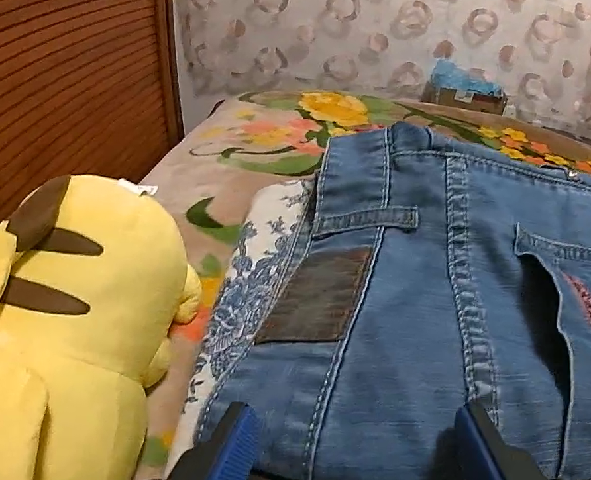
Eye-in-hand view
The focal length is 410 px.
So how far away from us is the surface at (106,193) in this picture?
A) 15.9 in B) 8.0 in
A) 15.9 in
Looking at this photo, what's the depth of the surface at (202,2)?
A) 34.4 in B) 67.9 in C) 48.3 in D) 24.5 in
B) 67.9 in
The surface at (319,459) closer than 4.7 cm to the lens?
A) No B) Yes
A) No
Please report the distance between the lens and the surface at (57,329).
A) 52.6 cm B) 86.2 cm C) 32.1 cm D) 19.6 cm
C) 32.1 cm
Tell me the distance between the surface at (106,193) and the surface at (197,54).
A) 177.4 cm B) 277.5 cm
A) 177.4 cm
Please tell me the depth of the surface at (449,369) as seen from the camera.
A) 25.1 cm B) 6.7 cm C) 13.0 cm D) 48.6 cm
C) 13.0 cm
